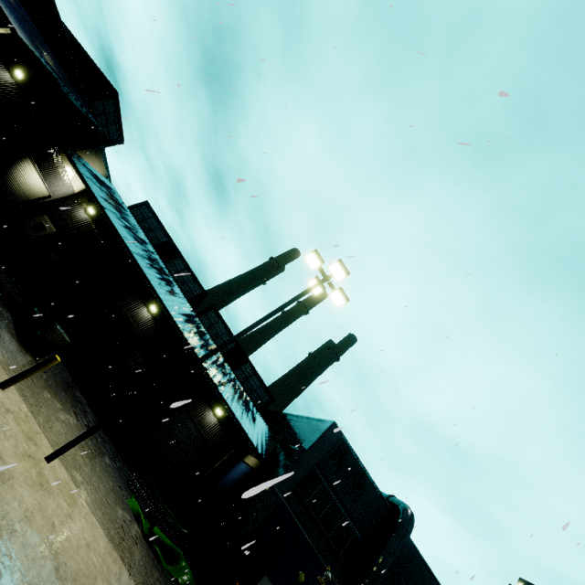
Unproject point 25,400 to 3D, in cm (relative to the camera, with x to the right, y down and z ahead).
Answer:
(-742, 301, 812)

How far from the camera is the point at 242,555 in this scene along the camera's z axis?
14.5 m

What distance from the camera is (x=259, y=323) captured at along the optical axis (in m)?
9.95

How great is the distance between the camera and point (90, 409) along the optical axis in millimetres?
14375

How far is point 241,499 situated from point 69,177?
81.3ft

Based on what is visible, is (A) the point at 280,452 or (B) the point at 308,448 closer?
(B) the point at 308,448

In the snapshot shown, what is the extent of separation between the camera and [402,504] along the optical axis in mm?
18562

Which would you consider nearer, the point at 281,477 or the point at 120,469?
the point at 281,477

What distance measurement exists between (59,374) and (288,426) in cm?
1554

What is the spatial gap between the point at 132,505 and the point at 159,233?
2284 centimetres

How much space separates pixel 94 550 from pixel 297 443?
14.1m

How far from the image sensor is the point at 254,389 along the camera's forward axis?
2744cm

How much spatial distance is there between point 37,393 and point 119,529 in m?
4.94

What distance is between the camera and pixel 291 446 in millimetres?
19281

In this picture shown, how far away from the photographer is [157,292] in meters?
17.9

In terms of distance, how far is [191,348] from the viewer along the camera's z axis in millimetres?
17484

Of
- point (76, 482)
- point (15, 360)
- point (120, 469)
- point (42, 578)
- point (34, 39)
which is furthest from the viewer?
point (34, 39)

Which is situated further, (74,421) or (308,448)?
(308,448)

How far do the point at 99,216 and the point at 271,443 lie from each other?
2234cm

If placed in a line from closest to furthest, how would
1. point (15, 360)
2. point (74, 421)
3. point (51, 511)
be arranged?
point (51, 511) < point (15, 360) < point (74, 421)

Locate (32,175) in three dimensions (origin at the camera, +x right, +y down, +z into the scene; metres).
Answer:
(-17.59, -7.88, 19.78)

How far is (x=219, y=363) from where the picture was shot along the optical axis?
2180 cm

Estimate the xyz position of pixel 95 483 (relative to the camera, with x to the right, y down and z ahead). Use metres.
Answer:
(-6.33, 6.13, 9.41)
